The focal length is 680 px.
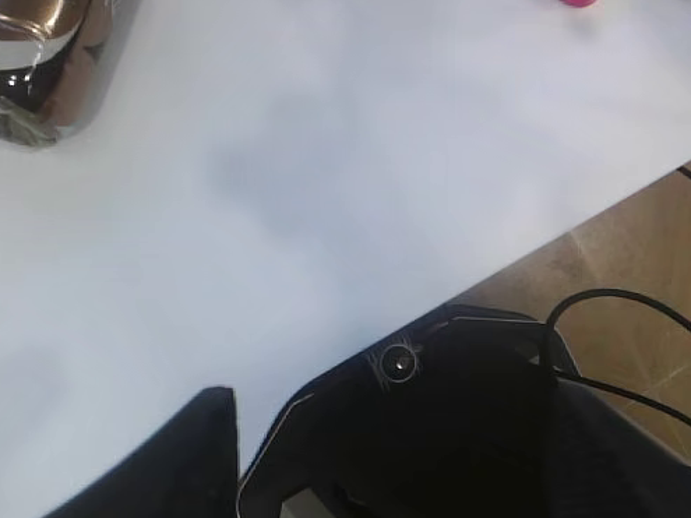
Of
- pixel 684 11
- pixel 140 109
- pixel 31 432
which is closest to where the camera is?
pixel 31 432

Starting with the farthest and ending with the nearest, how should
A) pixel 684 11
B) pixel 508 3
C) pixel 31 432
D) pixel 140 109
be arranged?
pixel 684 11 → pixel 508 3 → pixel 140 109 → pixel 31 432

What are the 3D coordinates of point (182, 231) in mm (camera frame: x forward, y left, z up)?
(317, 74, 13)

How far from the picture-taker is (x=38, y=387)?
0.30 m

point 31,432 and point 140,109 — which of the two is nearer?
point 31,432

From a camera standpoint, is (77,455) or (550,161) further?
(550,161)

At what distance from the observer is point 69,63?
270 millimetres

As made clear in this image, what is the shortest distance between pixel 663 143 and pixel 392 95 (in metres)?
0.16

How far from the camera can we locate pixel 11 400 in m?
0.29

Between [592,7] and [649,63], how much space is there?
1.82 inches

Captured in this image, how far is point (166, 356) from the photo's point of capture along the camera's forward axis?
0.31 meters

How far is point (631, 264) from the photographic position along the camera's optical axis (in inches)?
47.38

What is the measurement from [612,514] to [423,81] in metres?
0.29

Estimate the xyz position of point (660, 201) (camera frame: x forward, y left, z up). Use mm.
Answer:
(1234, -578, 105)

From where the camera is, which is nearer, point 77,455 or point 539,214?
point 77,455

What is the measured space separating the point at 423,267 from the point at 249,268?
86mm

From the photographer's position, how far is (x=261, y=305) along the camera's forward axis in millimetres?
321

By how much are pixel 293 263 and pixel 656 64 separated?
0.789ft

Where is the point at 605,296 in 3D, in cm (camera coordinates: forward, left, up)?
(118.3, -45.4, -6.6)

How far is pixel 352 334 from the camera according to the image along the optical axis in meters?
0.33

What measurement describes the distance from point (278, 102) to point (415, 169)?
7.5cm

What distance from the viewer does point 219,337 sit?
0.32 meters

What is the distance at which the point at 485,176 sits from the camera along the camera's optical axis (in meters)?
0.35
